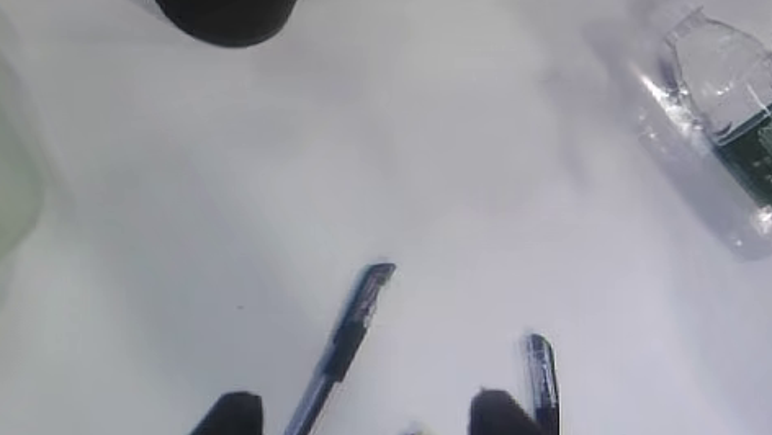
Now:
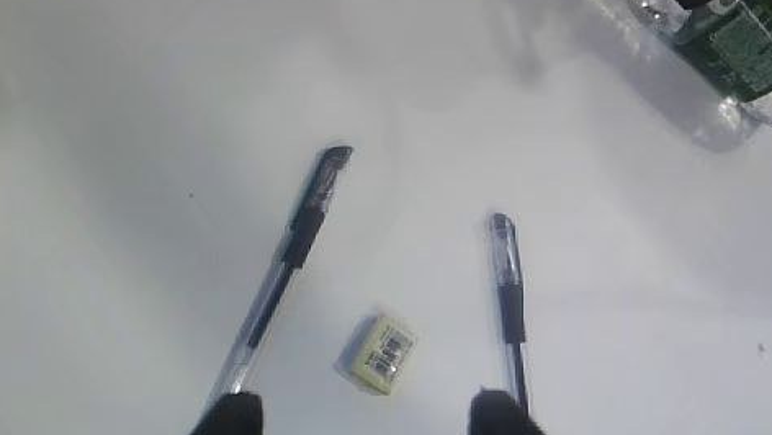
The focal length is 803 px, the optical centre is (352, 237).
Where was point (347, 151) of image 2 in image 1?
[390, 268]
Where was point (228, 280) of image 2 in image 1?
[270, 391]
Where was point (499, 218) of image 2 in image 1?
[536, 339]
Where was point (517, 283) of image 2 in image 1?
[554, 406]
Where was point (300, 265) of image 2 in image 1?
[340, 379]
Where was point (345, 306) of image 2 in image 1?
[383, 422]
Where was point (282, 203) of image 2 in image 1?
[325, 317]
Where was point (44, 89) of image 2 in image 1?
[110, 202]
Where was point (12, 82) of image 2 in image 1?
[81, 195]
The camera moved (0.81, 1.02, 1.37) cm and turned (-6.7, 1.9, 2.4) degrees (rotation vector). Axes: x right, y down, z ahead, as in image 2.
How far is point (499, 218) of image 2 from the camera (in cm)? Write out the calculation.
In image 1: (536, 339)
Lens distortion: small
Corrected for the turn = (536, 339) rotated by (6.7, -1.9, -2.4) degrees = (509, 237)
Shift in y = 237 - 218 = 19 px
Pixels from centre = 237 - 237 = 0 px
Depth = (focal length * move down - pixels from centre * move ahead) / shift = (803 * 1.02 - 0 * 1.37) / 19 = (819.06 - 0) / 19 = 819.06 / 19 = 43.1 cm
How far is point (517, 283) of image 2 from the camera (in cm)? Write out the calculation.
In image 1: (554, 406)
Lens distortion: small
Corrected for the turn = (554, 406) rotated by (6.7, -1.9, -2.4) degrees = (528, 301)
Shift in y = 301 - 283 = 18 px
Pixels from centre = 301 - 237 = 64 px
Depth = (focal length * move down - pixels from centre * move ahead) / shift = (803 * 1.02 - 64 * 1.37) / 18 = (819.06 - 87.68) / 18 = 731.38 / 18 = 40.6 cm
